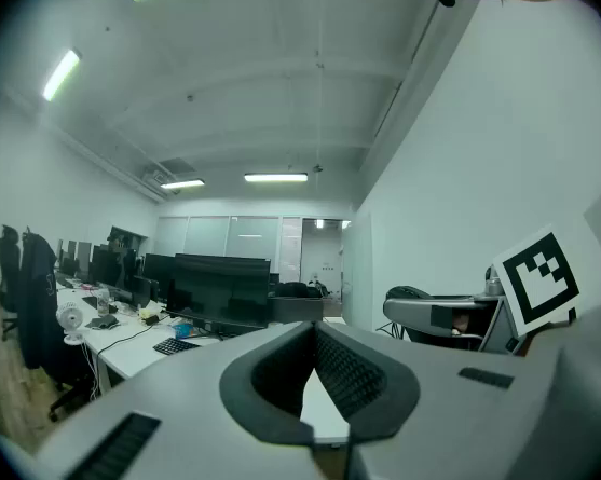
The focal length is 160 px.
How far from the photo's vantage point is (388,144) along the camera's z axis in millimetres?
2561

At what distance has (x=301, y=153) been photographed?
3.77 meters

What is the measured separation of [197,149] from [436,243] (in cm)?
464.2

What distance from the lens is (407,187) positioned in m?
1.68

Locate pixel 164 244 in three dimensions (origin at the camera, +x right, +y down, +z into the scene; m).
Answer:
(-4.098, 0.107, 4.197)

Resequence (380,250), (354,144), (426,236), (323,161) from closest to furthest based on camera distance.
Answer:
(426,236)
(380,250)
(354,144)
(323,161)

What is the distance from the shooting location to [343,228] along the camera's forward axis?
154.32 inches

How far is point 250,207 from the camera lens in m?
4.18

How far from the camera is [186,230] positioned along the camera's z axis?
422.1 cm

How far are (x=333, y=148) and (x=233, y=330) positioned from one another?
4.03 meters

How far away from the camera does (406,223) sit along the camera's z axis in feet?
5.61

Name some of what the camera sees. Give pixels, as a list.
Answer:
- keyboard [173,344]

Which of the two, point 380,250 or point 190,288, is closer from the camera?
point 190,288

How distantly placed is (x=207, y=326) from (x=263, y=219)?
3.33 m

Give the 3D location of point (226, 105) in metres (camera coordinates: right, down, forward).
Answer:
(-1.403, -2.462, 2.392)

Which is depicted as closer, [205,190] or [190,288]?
[190,288]

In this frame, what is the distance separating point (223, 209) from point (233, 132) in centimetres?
199.1

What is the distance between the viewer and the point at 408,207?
5.480 feet
